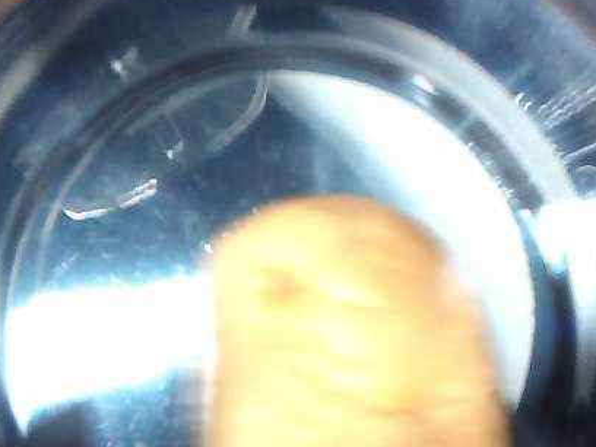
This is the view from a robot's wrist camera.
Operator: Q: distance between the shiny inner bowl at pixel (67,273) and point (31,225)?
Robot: 0.014 metres.
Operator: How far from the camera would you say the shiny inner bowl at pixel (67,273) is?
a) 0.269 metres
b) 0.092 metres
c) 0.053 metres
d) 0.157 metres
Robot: d) 0.157 metres
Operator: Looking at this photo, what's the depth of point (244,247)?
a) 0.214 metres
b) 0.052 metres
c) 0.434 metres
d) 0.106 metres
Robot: d) 0.106 metres
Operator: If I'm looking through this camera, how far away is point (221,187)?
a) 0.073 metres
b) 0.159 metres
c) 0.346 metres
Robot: b) 0.159 metres
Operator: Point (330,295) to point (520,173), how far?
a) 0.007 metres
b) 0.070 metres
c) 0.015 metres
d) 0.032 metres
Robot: b) 0.070 metres
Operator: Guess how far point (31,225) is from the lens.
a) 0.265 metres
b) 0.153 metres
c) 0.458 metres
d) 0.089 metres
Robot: b) 0.153 metres
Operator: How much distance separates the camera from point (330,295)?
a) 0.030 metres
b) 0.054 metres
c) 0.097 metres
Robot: c) 0.097 metres
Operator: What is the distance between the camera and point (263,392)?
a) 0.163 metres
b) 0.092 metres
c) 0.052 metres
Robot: b) 0.092 metres
